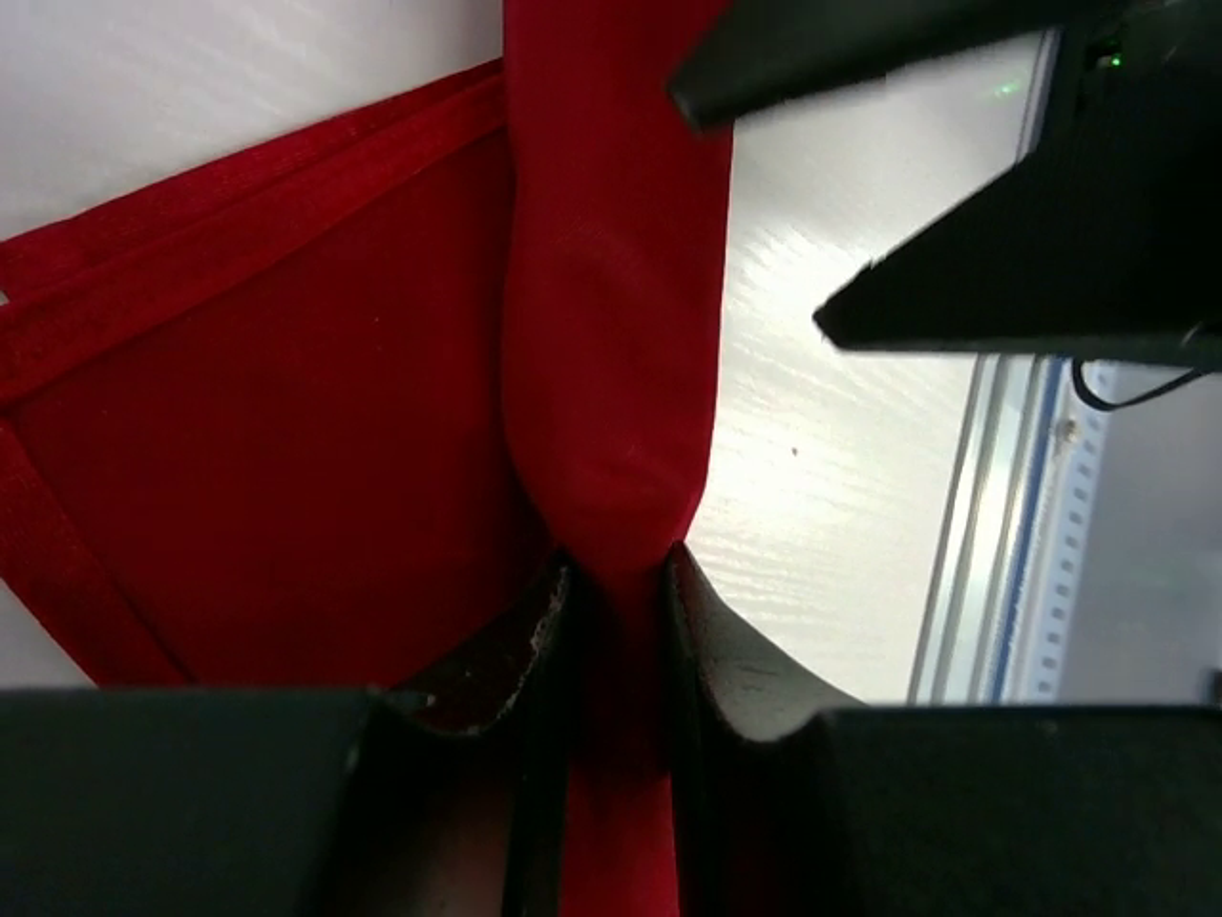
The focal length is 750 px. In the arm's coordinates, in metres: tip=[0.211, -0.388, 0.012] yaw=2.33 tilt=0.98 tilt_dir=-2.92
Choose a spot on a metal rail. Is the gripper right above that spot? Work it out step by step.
Metal rail: at (978, 556)
Going straight down, the gripper lands at: (585, 547)
Offset right in the picture ≈ 0.187 m
Offset up in the picture ≈ -0.028 m
Picture right, in the arm's axes = (cos(yaw), sin(yaw)) = (cos(2.33), sin(2.33)) = (-0.688, 0.725)
Picture up, in the arm's axes = (-sin(yaw), cos(yaw)) = (-0.725, -0.688)
Move = offset right × picture right + offset up × picture up = 0.187 × (-0.688, 0.725) + (-0.028) × (-0.725, -0.688) = (-0.108, 0.155) m
Goal = tip + move = (0.211, -0.388) + (-0.108, 0.155) = (0.103, -0.233) m
Distance to move = √((-0.108)² + 0.155²) = 0.189 m
Lined up (within 0.02 m)? 0.189 ≥ 0.02, so no
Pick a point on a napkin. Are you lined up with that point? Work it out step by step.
Napkin: at (611, 342)
Going straight down, the gripper lands at: (585, 547)
Offset right in the picture ≈ -0.007 m, ignoring height (the point only appears right of the landing spot because of the viewpoint)
Offset up in the picture ≈ 0.041 m
Picture right, in the arm's axes = (cos(yaw), sin(yaw)) = (cos(2.33), sin(2.33)) = (-0.688, 0.725)
Picture up, in the arm's axes = (-sin(yaw), cos(yaw)) = (-0.725, -0.688)
Move = offset right × picture right + offset up × picture up = -0.007 × (-0.688, 0.725) + 0.041 × (-0.725, -0.688) = (-0.025, -0.033) m
Goal = tip + move = (0.211, -0.388) + (-0.025, -0.033) = (0.186, -0.421) m
Distance to move = √((-0.025)² + (-0.033)²) = 0.041 m
Lined up (within 0.02 m)? 0.041 ≥ 0.02, so no
